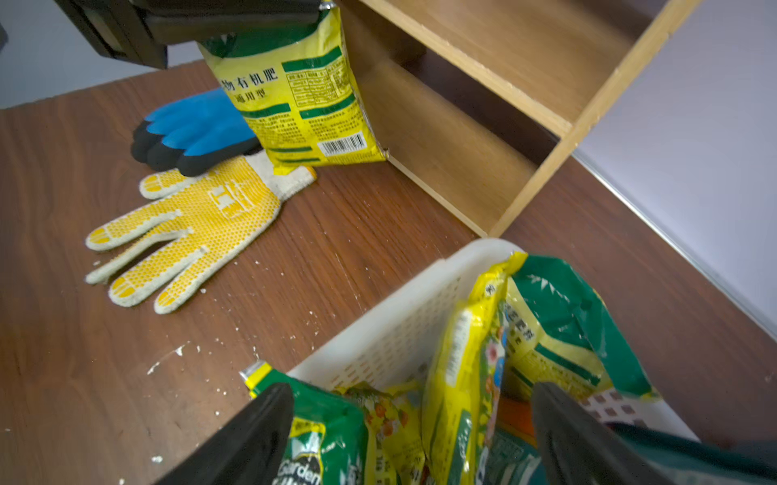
**Question:** How far must the jaws travel forward to reach the level of the white perforated basket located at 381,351? Round it.
**Answer:** 0.09 m.

**Question:** How far does the TCP still need to travel forward to reach the level of the larger yellow-green bag located at 281,69? Round it.
**Answer:** 0.16 m.

**Question:** For alignment with the blue glove, how should the TCP move across and up or down in its own frame? Round it.
**Answer:** Left 0.25 m and up 0.05 m.

**Question:** If the end effector should aim straight at the larger yellow-green bag located at 281,69, what in-plane move is needed? Round it.
**Answer:** Left 0.08 m and up 0.10 m.

**Question:** Does the end effector need a leftward or rightward shift to align with the white perforated basket?
**Answer:** Left.

**Question:** In this picture, how far from the camera is the blue glove? Round it.
**Answer:** 0.34 m.

